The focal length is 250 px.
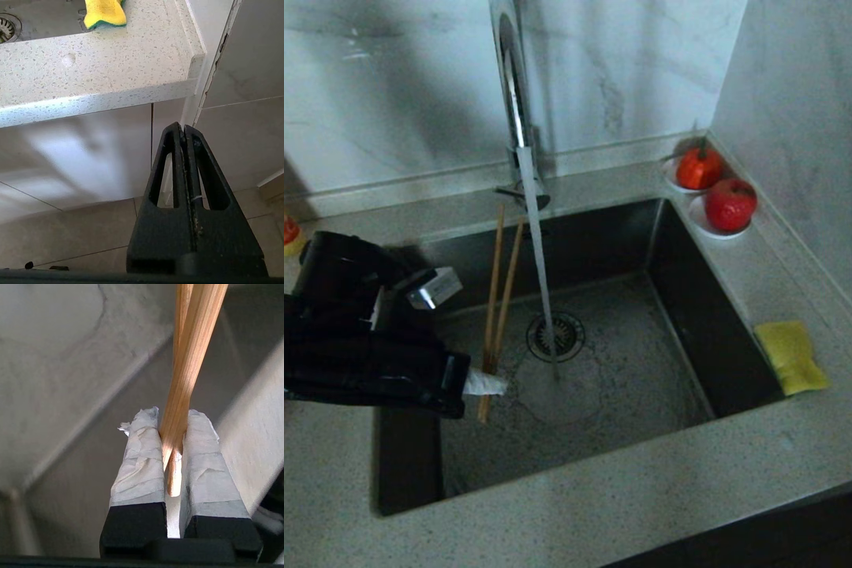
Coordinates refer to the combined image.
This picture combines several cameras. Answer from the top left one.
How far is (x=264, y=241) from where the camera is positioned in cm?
114.1

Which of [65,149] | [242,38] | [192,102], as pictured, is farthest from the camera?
[65,149]

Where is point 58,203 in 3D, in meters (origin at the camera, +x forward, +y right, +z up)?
(0.963, -0.317, -0.232)

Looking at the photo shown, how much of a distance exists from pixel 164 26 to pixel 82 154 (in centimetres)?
31.6

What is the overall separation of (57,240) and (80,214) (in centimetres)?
14.4

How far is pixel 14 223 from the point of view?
1.17m

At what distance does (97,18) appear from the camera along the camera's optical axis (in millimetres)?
344

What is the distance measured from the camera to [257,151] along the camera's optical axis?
2.177 ft

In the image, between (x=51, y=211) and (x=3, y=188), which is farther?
(x=51, y=211)

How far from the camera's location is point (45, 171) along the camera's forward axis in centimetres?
61.2

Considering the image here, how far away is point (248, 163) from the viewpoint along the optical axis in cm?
77.6

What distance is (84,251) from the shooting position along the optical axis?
1121 mm

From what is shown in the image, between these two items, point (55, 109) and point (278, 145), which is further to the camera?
point (278, 145)

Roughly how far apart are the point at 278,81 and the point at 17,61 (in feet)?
1.16

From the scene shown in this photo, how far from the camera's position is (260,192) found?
1.23 metres

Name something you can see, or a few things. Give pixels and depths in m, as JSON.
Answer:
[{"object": "counter", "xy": [42, 79], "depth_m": 0.325}]

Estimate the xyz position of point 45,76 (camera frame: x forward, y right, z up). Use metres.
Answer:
(0.327, -0.123, 0.083)

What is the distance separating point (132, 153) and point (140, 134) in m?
0.11
